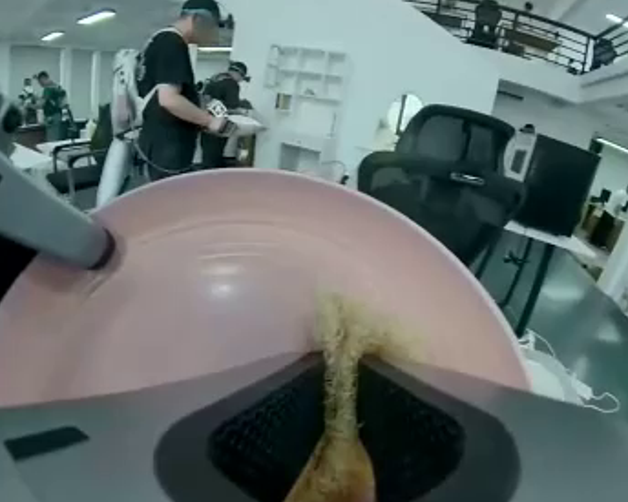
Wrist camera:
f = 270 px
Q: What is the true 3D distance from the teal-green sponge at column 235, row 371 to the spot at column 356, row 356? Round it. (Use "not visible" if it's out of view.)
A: not visible
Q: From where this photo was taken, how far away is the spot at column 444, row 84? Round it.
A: 264 cm
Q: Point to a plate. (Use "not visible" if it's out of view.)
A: column 199, row 291
